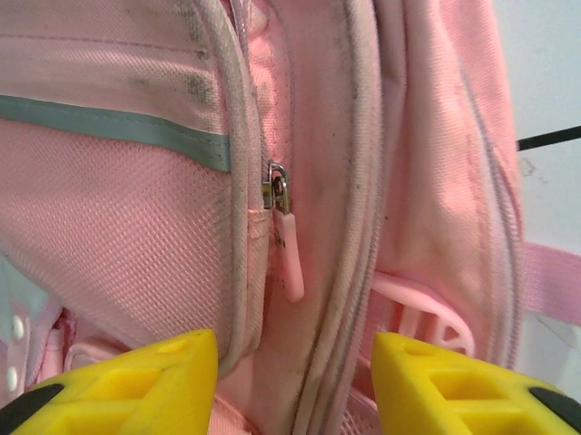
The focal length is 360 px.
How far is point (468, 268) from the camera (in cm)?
9.8
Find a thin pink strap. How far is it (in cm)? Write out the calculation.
Location: (551, 271)
Edges: (551, 248), (551, 316)
Apparent size = 316 − 248 = 68 px
Real size ≈ 2.4 cm
Distance = focal length × real size ÷ apparent size = 360 × 2.4 ÷ 68 = 12.7 cm
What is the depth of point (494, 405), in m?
0.060
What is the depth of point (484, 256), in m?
0.097
